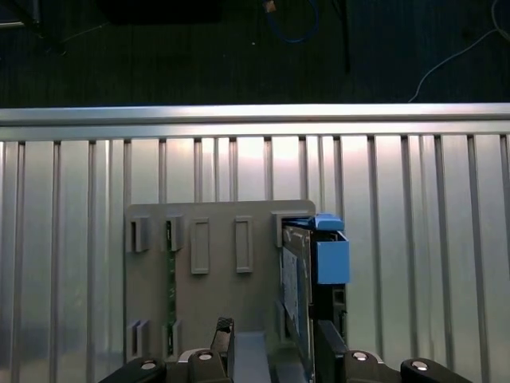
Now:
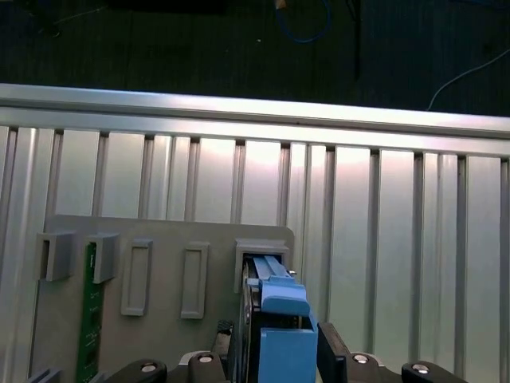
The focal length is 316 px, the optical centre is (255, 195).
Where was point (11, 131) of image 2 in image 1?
[90, 144]
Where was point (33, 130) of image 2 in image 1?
[107, 142]
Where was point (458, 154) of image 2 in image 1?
[434, 134]
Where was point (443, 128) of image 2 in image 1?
[421, 115]
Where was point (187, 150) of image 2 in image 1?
[227, 148]
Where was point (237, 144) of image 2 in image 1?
[265, 140]
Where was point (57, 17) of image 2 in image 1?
[63, 37]
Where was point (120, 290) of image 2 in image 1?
[187, 257]
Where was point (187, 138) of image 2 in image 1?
[227, 138]
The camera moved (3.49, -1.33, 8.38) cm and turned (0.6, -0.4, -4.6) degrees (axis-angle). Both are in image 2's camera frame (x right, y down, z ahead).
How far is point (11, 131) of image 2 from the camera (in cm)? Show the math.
Match in image 1: (90, 144)
Lens distortion: small
Corrected for the turn = (90, 144) rotated by (-0.6, 0.4, 4.6) degrees = (98, 135)
Parallax in x = 98 - 11 = 87 px
Pixels from centre = 98 - 255 = -157 px
Depth = (focal length * move right - pixels from centre * move ahead) / parallax = (316 * 3.49 - (-157) * 8.38) / 87 = (1102.84 - (-1315.66)) / 87 = 2418.5 / 87 = 27.8 cm
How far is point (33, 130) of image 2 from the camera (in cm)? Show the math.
Match in image 1: (107, 142)
Lens distortion: small
Corrected for the turn = (107, 142) rotated by (-0.6, 0.4, 4.6) degrees = (115, 134)
Parallax in x = 115 - 33 = 82 px
Pixels from centre = 115 - 255 = -140 px
Depth = (focal length * move right - pixels from centre * move ahead) / parallax = (316 * 3.49 - (-140) * 8.38) / 82 = (1102.84 - (-1173.2)) / 82 = 2276.04 / 82 = 27.8 cm
